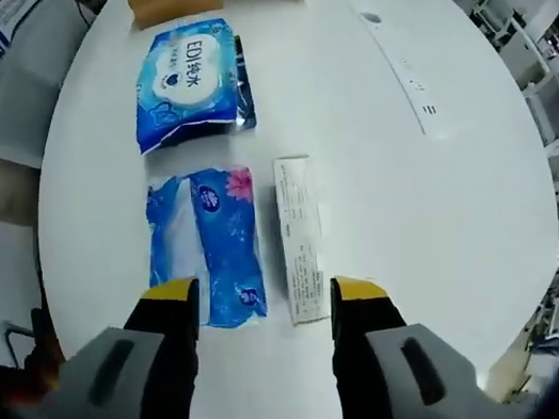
To fit around the slim white carton, the fingers should spread 2.6 centimetres.
From the look of it, the white table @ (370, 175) is 22.3 centimetres from the camera.
Out of the smaller blue tissue pack @ (208, 244) and the wet-wipe pack @ (191, 82), the one further from the camera is the wet-wipe pack.
From the look of it, the slim white carton is 14.7 centimetres from the camera.
